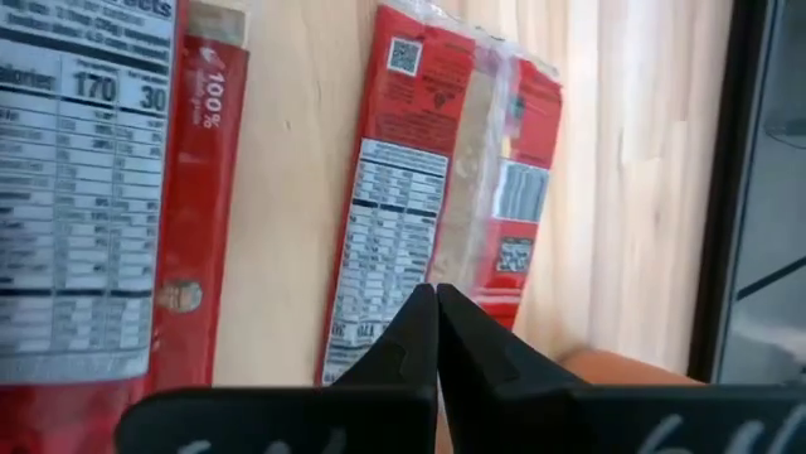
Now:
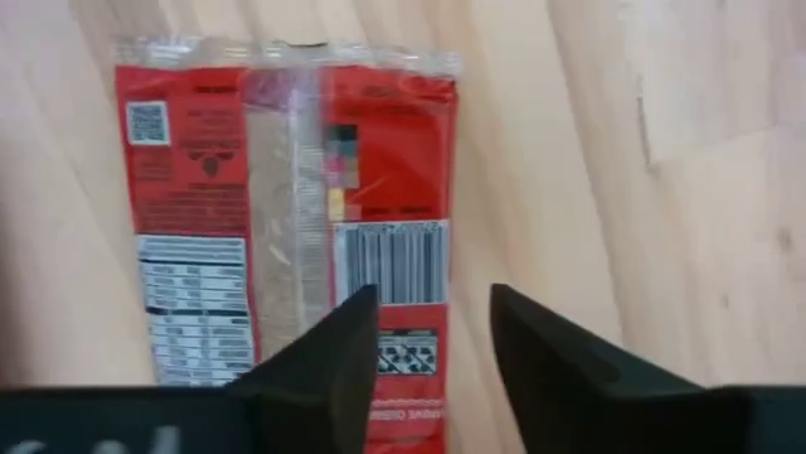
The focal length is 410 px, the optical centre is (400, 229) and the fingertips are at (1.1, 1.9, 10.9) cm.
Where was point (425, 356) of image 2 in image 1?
[523, 258]
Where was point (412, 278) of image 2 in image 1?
[529, 204]
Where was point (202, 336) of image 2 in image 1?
[396, 229]
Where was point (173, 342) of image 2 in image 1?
[371, 231]
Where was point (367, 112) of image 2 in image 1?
[530, 93]
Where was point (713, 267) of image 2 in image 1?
[631, 228]
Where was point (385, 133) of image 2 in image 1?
[536, 108]
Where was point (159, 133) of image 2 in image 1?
[410, 65]
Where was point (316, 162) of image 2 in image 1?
[502, 115]
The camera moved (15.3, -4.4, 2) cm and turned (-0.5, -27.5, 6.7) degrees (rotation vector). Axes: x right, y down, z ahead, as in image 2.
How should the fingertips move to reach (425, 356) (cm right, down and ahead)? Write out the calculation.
In image 1: (523, 258)
Lens distortion: small
With the camera's turn undone = (523, 258) rotated by (0.5, 27.5, -6.7) degrees = (802, 230)
Shift in x = 802 - 425 = 377 px
Pixels from centre = 802 - 400 = 402 px
Depth = (focal length * move right - pixels from centre * move ahead) / shift = (410 * 15.3 - 402 * 2) / 377 = (6273 - 804) / 377 = 5469 / 377 = 14.5 cm
Right of the camera = (x - centre x) * depth / focal length = (425 - 400) * 14.5 / 410 = 0.9 cm
Down from the camera = (y - centre y) * depth / focal length = (356 - 229) * 14.5 / 410 = 4.5 cm
Offset = (right, down, depth) - fingertips = (0.9, 4.5, 14.5) - (1.1, 1.9, 10.9) = (-0.2, 2.6, 3.6) cm
Between the fingers? no
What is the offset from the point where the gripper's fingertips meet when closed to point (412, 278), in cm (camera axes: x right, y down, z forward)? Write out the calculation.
In image 1: (529, 204)
Lens distortion: small
With the camera's turn undone = (529, 204) rotated by (0.5, 27.5, -6.7) degrees = (803, 157)
Shift in x = 803 - 412 = 391 px
Pixels from centre = 803 - 400 = 403 px
Depth = (focal length * move right - pixels from centre * move ahead) / shift = (410 * 15.3 - 403 * 2) / 391 = (6273 - 806) / 391 = 5467 / 391 = 14.0 cm
Right of the camera = (x - centre x) * depth / focal length = (412 - 400) * 14.0 / 410 = 0.4 cm
Down from the camera = (y - centre y) * depth / focal length = (278 - 229) * 14.0 / 410 = 1.7 cm
Offset = (right, down, depth) - fingertips = (0.4, 1.7, 14.0) - (1.1, 1.9, 10.9) = (-0.7, -0.2, 3.1) cm
Between the fingers? no
